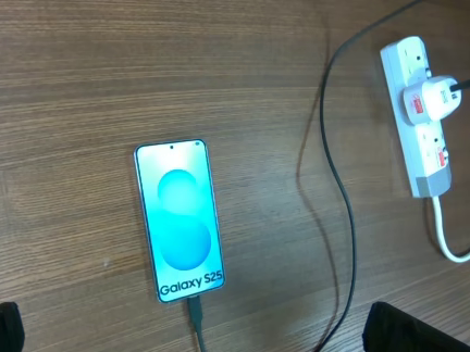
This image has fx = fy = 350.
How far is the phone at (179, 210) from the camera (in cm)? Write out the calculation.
Actual span: about 14.5 cm
Edge pixels: (169, 142), (192, 294)
Span in the image = sqrt((192 - 169)^2 + (294 - 142)^2) = 154 px
Depth = focal length * actual span / span in the image = 350 * 14.5 / 154 = 33.0 cm
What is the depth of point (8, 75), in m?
0.279
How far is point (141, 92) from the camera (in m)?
0.323
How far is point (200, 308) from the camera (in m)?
0.344
